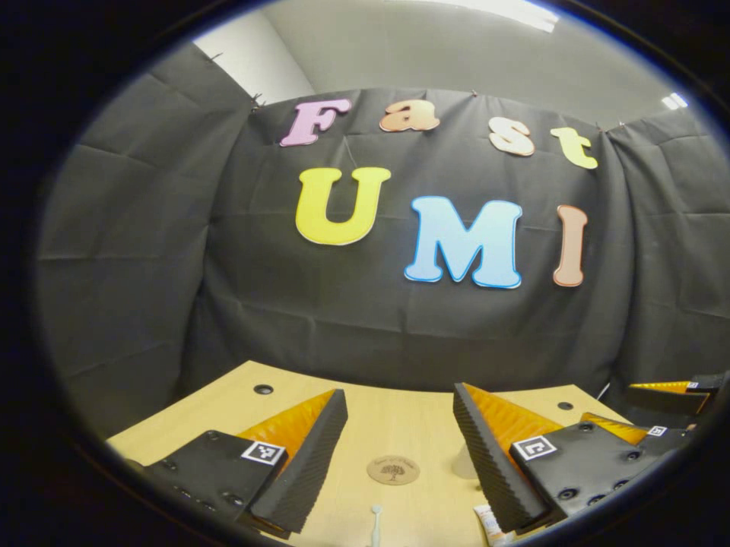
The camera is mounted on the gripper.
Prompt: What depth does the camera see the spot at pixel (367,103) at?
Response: 69.1cm.

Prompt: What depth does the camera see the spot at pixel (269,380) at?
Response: 58.6cm.

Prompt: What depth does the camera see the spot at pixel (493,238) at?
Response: 60.9cm.

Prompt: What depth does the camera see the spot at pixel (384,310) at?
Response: 67.7cm.

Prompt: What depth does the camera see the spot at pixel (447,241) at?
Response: 62.4cm.

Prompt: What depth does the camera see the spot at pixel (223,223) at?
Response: 75.4cm.

